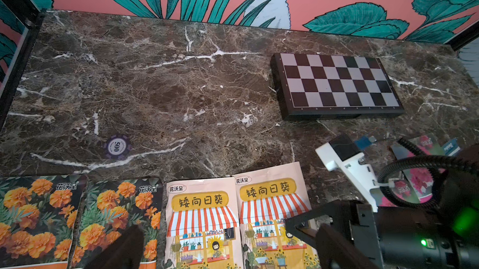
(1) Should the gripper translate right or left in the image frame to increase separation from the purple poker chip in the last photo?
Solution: right
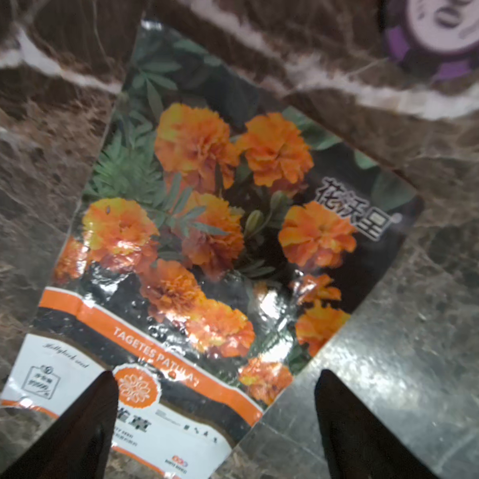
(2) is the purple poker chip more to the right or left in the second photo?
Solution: right
